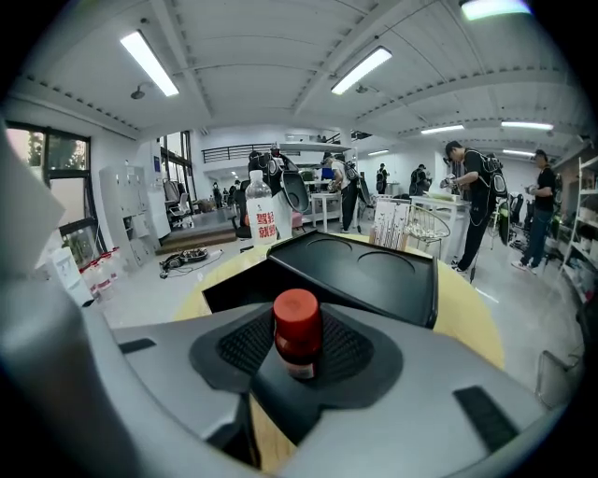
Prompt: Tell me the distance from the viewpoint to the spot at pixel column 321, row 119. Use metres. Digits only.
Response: 3.05

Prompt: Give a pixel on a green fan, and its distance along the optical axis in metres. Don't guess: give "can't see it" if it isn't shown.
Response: can't see it

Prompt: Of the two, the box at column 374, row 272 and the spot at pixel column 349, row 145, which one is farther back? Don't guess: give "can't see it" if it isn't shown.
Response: spot at pixel column 349, row 145

